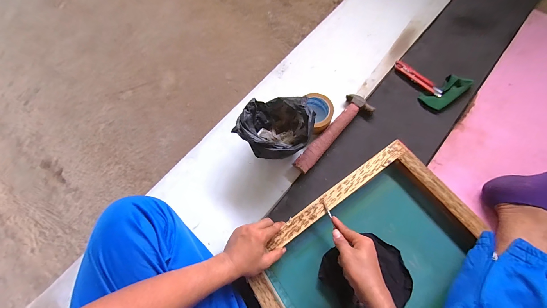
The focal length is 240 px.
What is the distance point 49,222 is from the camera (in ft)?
2.055

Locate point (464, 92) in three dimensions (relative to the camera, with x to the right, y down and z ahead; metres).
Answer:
(0.503, -0.162, 0.618)

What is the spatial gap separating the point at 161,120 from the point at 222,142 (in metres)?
0.221

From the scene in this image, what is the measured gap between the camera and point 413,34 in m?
0.693

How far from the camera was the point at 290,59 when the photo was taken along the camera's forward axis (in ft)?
2.330

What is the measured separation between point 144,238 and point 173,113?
40.3cm

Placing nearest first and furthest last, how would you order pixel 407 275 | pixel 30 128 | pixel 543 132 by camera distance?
pixel 407 275 < pixel 543 132 < pixel 30 128

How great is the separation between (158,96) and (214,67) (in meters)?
0.200

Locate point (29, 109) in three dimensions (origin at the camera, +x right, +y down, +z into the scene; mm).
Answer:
(-784, -143, 756)

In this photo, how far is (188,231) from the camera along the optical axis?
53.9 centimetres

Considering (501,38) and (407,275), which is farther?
(501,38)

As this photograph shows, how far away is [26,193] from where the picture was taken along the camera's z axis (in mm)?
653

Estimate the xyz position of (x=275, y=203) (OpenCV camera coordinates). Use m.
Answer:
(0.005, 0.123, 0.589)

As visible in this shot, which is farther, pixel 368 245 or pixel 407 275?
pixel 407 275

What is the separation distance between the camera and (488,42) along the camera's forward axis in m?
0.661

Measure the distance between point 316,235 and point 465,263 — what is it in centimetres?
29.1

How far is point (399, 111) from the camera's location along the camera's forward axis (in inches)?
25.17

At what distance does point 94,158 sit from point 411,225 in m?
0.857

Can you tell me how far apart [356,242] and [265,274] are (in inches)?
8.30

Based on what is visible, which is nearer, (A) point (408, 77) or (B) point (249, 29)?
(A) point (408, 77)

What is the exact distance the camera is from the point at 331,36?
2.364 ft

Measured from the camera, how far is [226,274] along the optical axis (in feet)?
1.436

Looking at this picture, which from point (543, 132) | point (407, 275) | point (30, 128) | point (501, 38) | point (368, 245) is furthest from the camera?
point (30, 128)
